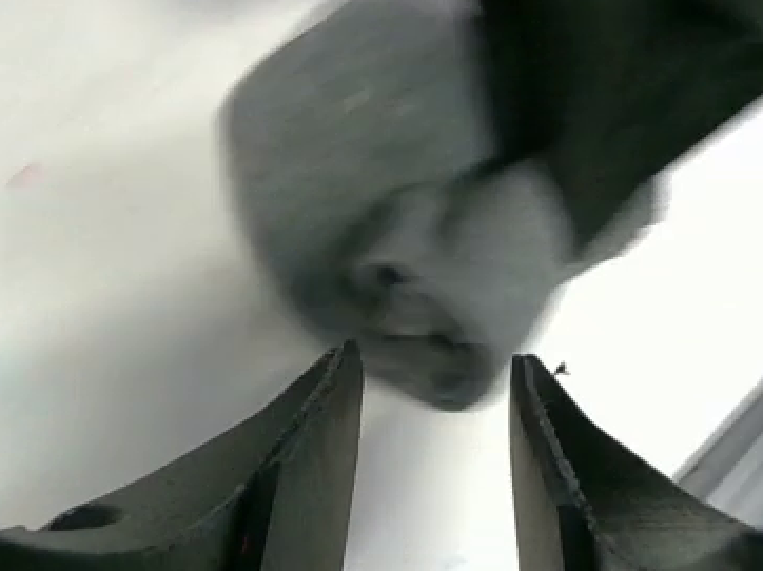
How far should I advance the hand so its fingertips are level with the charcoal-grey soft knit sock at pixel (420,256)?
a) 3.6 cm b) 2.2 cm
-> a
